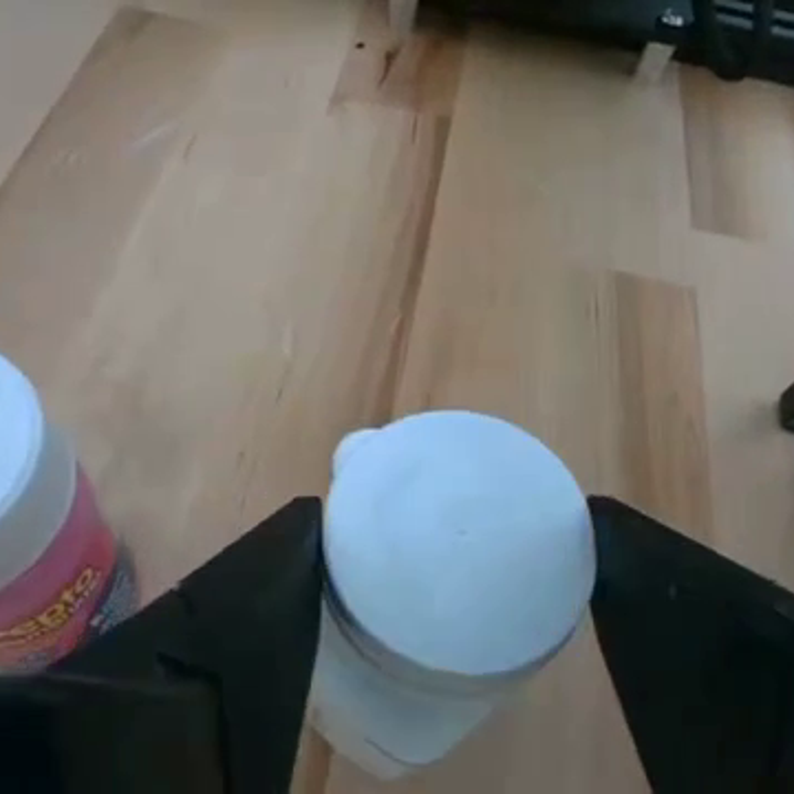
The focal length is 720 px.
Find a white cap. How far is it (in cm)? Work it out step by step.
Pixel: (459, 537)
Endpoints: (325, 543), (594, 543)
Size in pixels = 594 − 325 = 269 px
Physical size ≈ 3.7 cm
Depth = focal length × physical size / size in pixels = 720 × 3.7 / 269 = 9.9 cm
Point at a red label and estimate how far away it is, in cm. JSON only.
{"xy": [38, 601], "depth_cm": 12.0}
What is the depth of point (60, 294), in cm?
21.1
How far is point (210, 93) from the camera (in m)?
0.264
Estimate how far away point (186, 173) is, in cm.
24.2
